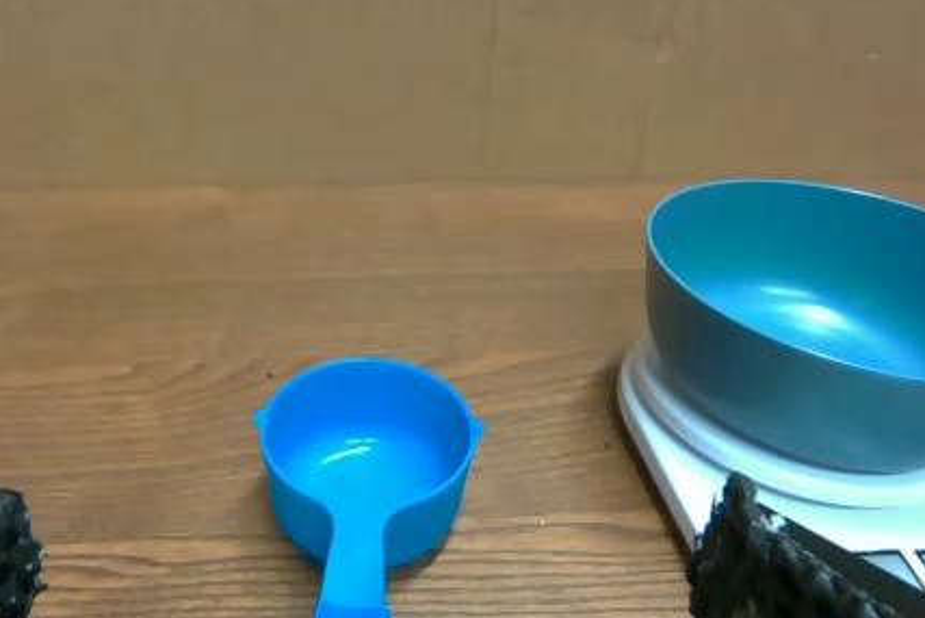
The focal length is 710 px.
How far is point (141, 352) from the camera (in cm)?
40.1
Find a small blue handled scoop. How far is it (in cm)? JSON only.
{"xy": [362, 475], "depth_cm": 30.9}
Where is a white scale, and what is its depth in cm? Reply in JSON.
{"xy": [672, 465], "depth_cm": 30.4}
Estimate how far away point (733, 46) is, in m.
0.594
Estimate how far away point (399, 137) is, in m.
0.607
